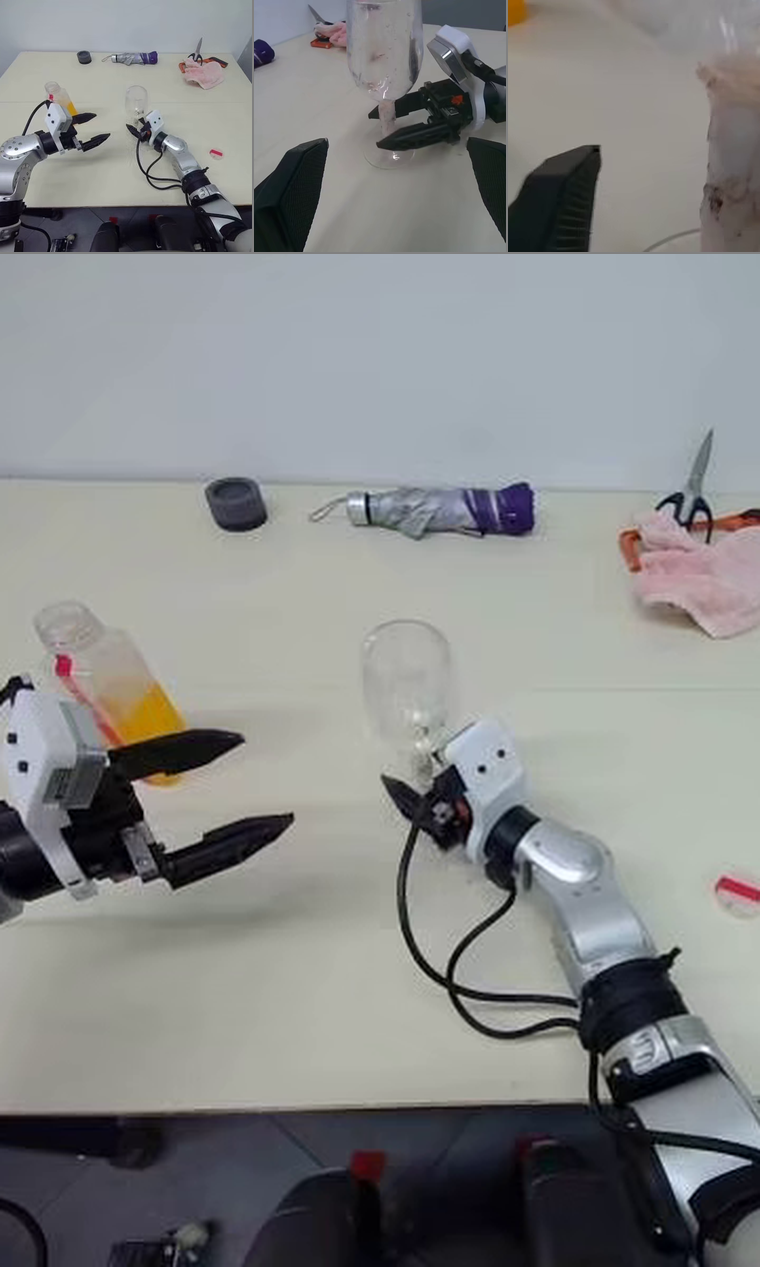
[request] Which sits further from the lens, the taped stem @ <744, 187> or pixel <530, 147>? Tell me briefly.
[reply] Pixel <530, 147>, by depth.
[request] Say which is nearer to the lens: pixel <737, 194> or pixel <671, 232>. Tell me briefly.
[reply] Pixel <737, 194>, by the look of it.
[request] Give an estimate of the distance between the taped stem @ <744, 187> and pixel <574, 174>. (in mm) Tell me briefly.
[reply] Straight line: 29 mm.
[request] For this image, is pixel <705, 201> less than 56 mm away from the camera? Reply YES or NO.
[reply] NO.
[request] Tell me how far into the scene pixel <574, 174> sits, measured from the camera. (in mm) Tell me briefly.
[reply] It's roughly 80 mm from the lens.
[request] I'd like to know the distance between pixel <530, 147> and pixel <705, 201>. (in mm) Tell me briefly.
[reply] That's roughly 105 mm.
